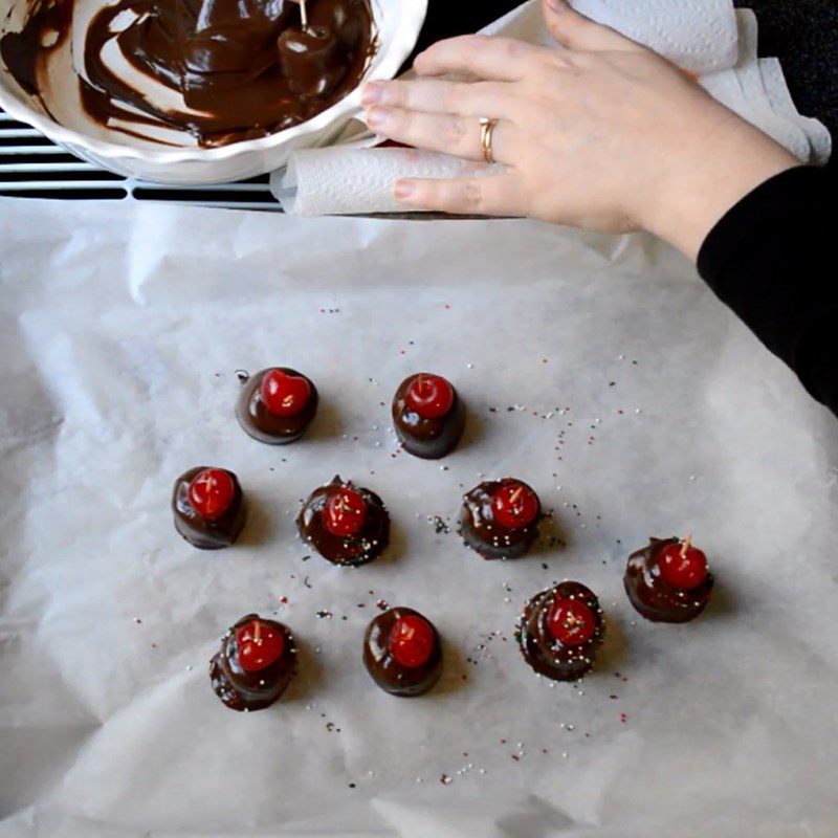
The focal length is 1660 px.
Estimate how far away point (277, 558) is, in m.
0.759
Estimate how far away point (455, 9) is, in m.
0.787
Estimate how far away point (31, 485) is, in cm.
75.7
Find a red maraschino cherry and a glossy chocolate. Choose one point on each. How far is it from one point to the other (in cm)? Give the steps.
Red maraschino cherry: pixel (412, 640), depth: about 71.6 cm
Glossy chocolate: pixel (255, 682), depth: about 71.6 cm
Difference across the image: about 7.0 cm
Depth difference = 71.6 - 71.6 = 0.0 cm
Distance = sqrt(difference across the image^2 + depth difference^2) = sqrt(7.0^2 + 0.0^2) = 7.0 cm
